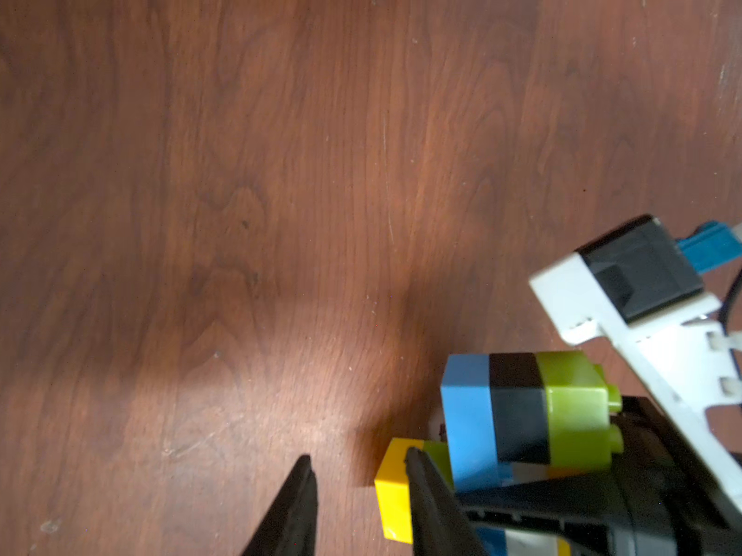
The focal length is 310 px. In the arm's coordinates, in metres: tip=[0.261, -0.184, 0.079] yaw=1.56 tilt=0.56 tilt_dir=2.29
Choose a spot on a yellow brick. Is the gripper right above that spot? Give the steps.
Yellow brick: at (392, 485)
Where the gripper would land: (313, 376)
Error right in the picture ≈ 0.025 m
Error up in the picture ≈ -0.040 m
Picture right, in the arm's axes = (cos(yaw), sin(yaw)) = (cos(1.56), sin(1.56)) = (0.011, 1.000)
Picture up, in the arm's axes = (-sin(yaw), cos(yaw)) = (-1.000, 0.011)
Move = error right × picture right + error up × picture up = 0.025 × (0.011, 1.000) + (-0.040) × (-1.000, 0.011) = (0.040, 0.025) m
Goal = tip + move = (0.261, -0.184) + (0.040, 0.025) = (0.301, -0.159) m
Distance to move = √(0.040² + 0.025²) = 0.047 m
Lined up (within 0.02 m)? 0.047 ≥ 0.02, so no
